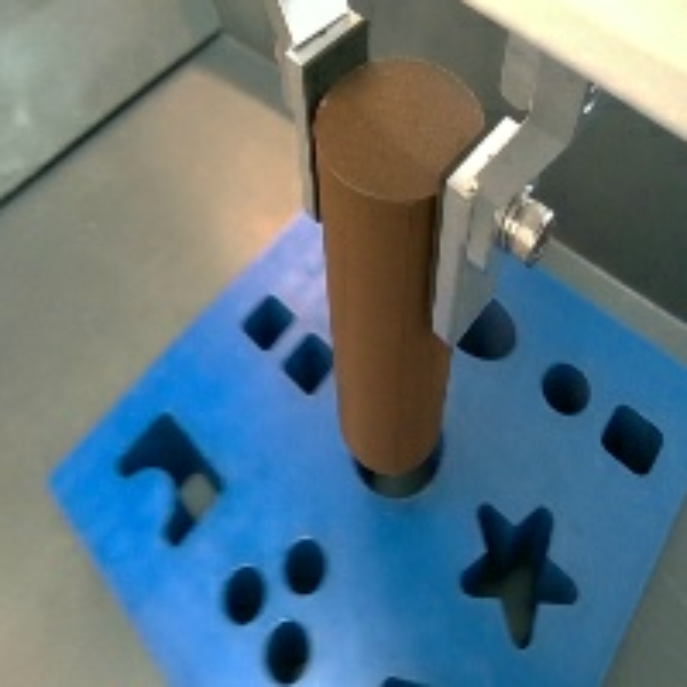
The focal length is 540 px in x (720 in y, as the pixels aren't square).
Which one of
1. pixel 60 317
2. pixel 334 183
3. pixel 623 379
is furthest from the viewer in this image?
pixel 60 317

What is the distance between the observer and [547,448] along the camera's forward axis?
239 mm

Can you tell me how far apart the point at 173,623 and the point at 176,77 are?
1.328 ft

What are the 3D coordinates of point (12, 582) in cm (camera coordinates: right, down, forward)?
(-18.0, 9.8, 29.4)

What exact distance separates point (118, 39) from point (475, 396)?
0.42 metres

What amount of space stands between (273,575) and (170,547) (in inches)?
1.90

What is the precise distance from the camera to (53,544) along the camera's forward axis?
30.2 cm

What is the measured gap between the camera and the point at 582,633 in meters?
0.20

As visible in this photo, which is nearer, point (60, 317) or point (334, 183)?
point (334, 183)

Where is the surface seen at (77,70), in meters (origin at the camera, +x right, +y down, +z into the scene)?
(-0.232, -0.179, 0.477)

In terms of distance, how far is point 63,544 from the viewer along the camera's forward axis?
301 mm

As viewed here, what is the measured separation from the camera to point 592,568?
21.2 centimetres

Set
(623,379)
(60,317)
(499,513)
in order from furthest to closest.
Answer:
(60,317)
(623,379)
(499,513)

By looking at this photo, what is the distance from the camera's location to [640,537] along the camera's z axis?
8.47 inches

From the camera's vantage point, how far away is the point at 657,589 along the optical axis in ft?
0.83

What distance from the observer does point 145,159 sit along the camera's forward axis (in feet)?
1.49

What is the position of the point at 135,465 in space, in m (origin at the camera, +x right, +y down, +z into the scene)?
(-0.104, 0.046, 0.272)

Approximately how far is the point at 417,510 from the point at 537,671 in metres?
0.07

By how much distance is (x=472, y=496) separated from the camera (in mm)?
233

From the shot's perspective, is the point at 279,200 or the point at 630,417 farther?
the point at 279,200

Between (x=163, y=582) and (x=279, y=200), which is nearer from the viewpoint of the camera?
(x=163, y=582)

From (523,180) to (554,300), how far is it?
182mm

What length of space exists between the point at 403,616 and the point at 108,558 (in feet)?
0.43
